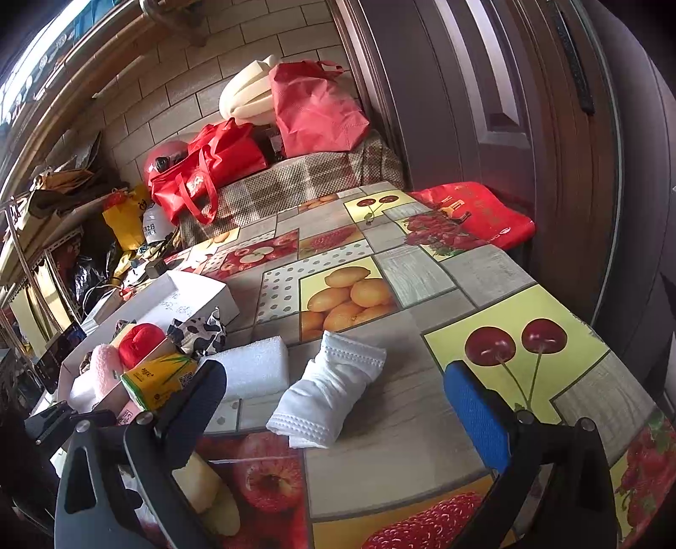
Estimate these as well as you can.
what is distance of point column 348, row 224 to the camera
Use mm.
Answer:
444 millimetres.
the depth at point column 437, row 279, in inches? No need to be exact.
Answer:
10 inches.
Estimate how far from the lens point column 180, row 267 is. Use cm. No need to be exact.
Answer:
58 centimetres.
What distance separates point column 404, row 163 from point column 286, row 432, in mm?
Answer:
756 millimetres.
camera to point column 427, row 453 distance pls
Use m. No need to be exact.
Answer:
0.12 metres.
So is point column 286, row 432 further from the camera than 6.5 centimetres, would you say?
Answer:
Yes.
